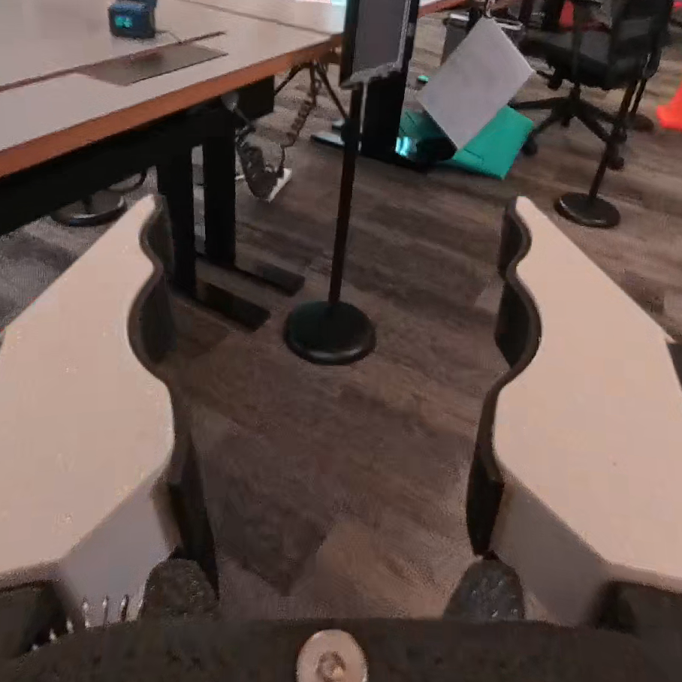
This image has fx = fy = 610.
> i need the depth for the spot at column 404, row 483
about 132.6 centimetres
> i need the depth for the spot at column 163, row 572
about 6.7 centimetres
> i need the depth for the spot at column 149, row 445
about 7.7 centimetres
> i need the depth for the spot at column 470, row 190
about 241.7 centimetres
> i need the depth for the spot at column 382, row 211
about 221.7 centimetres
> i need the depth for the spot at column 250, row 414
about 142.0 centimetres
